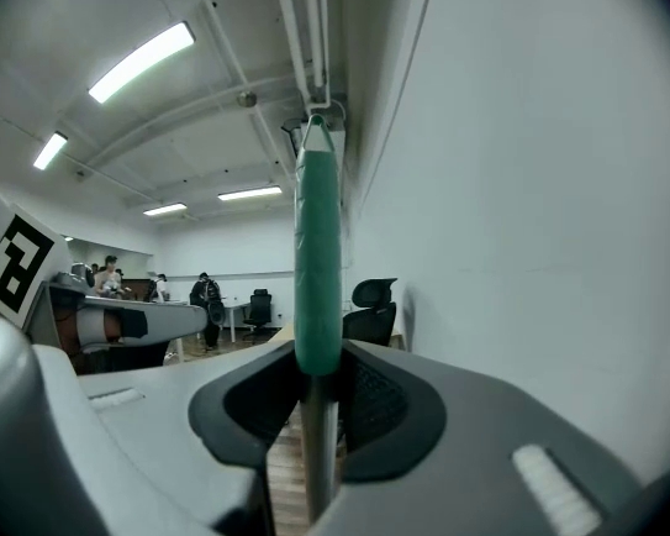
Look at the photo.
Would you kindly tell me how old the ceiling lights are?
Sorry, the photo can't show that
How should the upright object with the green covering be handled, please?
Please keep a firm, steady grip on it and move slowly so it doesn't slip or tilt.
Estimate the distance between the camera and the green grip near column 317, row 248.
89 millimetres
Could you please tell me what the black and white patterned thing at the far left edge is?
A square printed marker
